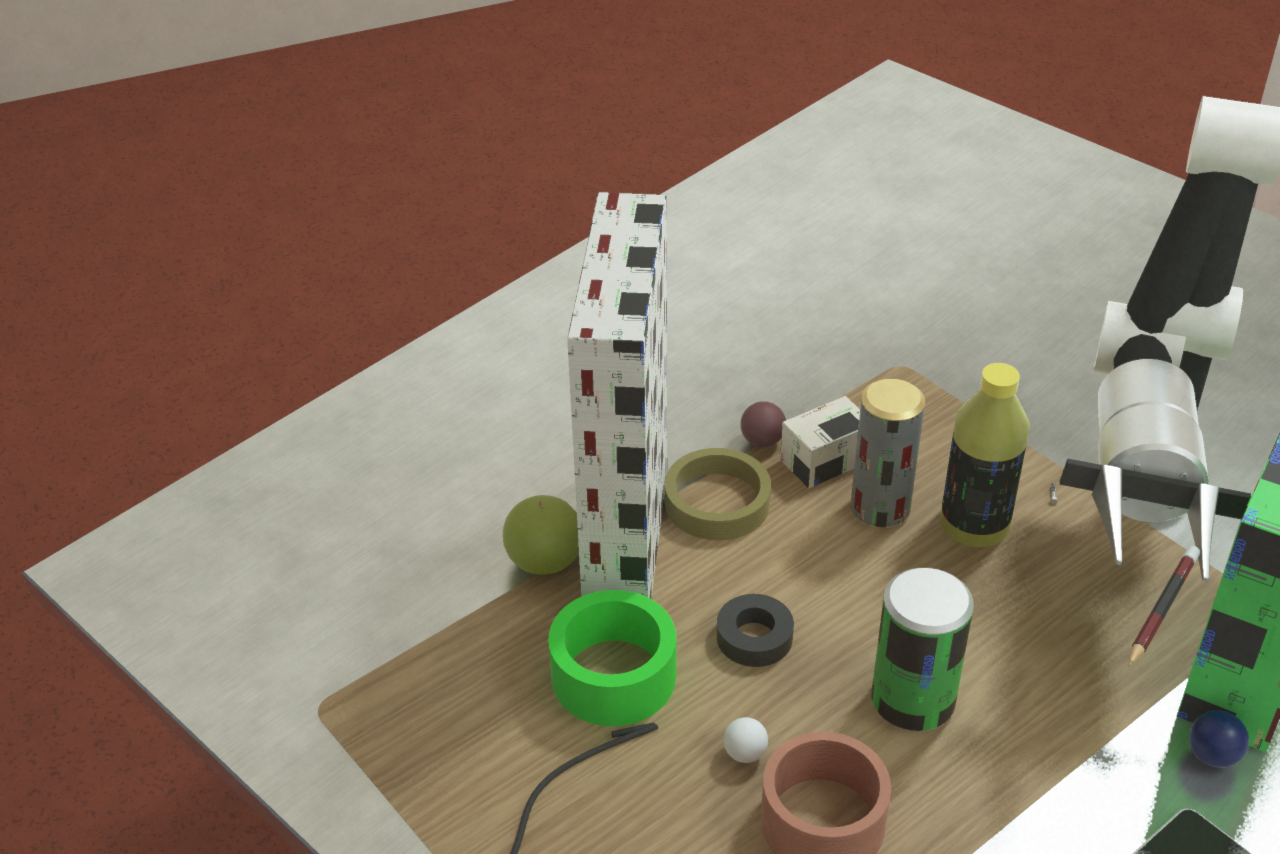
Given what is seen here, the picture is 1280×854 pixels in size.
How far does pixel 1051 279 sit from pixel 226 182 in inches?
71.98

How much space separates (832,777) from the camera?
1202 millimetres

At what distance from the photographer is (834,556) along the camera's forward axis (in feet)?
4.531

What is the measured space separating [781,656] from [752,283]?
518 millimetres

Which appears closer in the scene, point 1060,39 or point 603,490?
point 603,490

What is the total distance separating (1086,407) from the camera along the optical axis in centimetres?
152.6

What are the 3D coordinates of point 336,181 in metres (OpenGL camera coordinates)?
(-0.574, 0.464, -3.009)

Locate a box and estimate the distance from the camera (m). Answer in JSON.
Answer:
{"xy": [620, 392], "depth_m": 1.160}

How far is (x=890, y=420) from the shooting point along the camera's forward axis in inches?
51.92

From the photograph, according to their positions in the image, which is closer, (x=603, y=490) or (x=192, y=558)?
(x=603, y=490)

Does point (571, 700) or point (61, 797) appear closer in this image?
point (571, 700)

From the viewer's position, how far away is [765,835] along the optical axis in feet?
3.819

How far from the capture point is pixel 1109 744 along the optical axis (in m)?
1.228

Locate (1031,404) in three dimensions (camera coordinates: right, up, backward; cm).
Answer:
(37.7, 2.2, -153.1)

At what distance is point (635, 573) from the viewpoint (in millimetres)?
1285

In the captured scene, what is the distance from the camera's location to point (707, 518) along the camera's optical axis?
1384mm

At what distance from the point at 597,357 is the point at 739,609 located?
0.938ft

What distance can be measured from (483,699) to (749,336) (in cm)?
52.2
